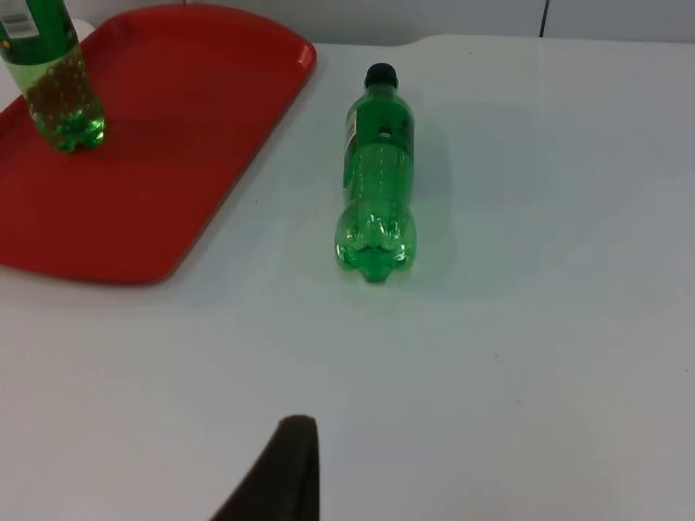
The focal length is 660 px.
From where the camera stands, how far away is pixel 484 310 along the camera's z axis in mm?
484

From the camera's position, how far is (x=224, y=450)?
42.2cm

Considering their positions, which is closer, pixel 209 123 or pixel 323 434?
pixel 323 434

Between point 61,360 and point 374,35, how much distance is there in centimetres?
49.2

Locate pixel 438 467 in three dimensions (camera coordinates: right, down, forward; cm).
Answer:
(5.6, 11.5, 40.7)

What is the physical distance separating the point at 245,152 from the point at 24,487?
333 millimetres

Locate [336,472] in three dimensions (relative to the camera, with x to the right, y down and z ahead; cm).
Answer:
(-0.6, 11.9, 40.9)

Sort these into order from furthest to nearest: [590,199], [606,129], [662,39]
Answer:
[662,39] → [606,129] → [590,199]

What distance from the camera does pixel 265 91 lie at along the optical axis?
67.3cm

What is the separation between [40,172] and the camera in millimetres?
606

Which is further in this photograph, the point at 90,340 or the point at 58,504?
the point at 90,340

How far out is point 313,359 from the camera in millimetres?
463

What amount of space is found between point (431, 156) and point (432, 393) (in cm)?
24.6

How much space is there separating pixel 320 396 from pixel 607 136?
1.206 ft

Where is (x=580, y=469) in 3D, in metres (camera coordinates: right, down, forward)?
(0.141, 0.115, 0.403)

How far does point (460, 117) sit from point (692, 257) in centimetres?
24.3

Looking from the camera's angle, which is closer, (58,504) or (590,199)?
(58,504)

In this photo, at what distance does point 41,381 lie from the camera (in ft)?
1.52

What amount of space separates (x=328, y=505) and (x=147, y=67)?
0.52 meters

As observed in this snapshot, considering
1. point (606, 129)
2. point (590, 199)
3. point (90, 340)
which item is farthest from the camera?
point (606, 129)

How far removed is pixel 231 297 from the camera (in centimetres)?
50.3

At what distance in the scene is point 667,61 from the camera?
680 mm

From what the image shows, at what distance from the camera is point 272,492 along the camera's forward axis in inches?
3.45
